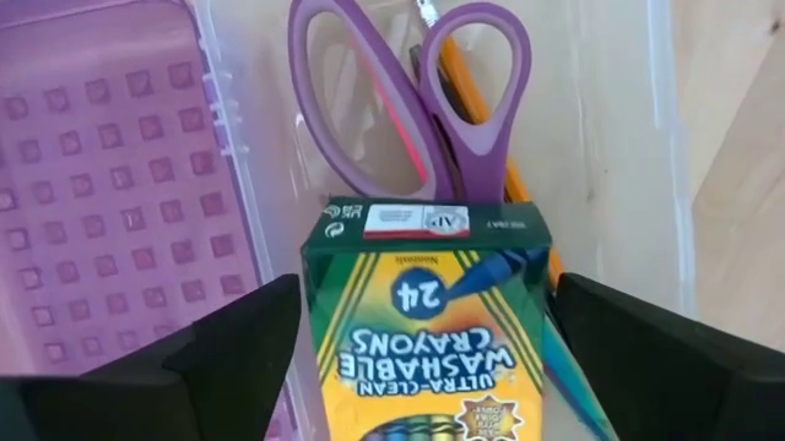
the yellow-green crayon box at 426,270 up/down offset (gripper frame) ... Up 7 mm.
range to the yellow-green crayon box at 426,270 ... 107 mm.
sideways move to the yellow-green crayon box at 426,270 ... Left 2 mm.
